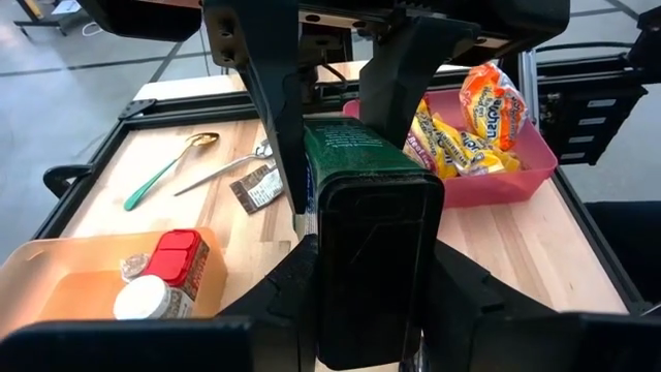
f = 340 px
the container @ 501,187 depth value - 41.7 centimetres
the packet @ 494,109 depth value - 44.9 centimetres
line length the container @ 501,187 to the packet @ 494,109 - 11.1 centimetres
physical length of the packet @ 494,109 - 11.4 centimetres
